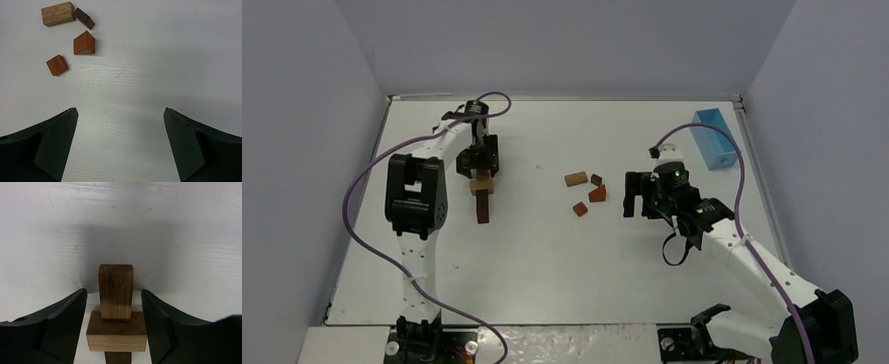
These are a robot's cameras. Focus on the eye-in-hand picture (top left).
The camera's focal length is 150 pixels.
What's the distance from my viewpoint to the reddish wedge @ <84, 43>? About 25 centimeters.
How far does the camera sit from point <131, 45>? About 27 centimeters.
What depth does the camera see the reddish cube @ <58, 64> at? About 27 centimeters.
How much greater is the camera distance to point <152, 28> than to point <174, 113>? About 14 centimeters.
